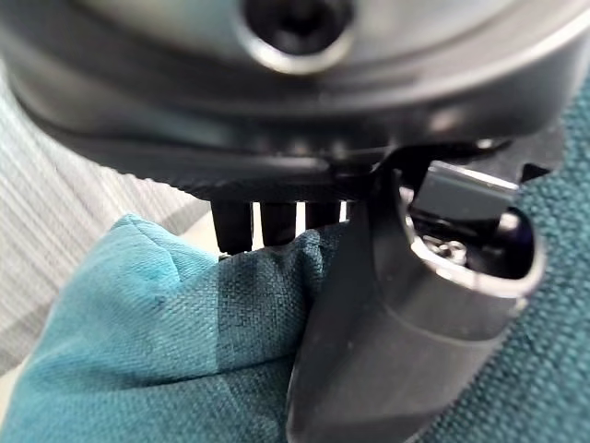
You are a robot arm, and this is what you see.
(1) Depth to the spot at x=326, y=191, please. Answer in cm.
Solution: 7.9 centimeters
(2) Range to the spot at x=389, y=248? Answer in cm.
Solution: 6.0 centimeters
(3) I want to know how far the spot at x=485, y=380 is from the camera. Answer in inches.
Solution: 3.2 inches
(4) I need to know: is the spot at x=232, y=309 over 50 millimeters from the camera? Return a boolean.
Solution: true
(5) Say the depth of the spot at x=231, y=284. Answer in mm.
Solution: 81 millimeters
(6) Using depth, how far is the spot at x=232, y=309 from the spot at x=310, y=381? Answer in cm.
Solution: 3.0 centimeters
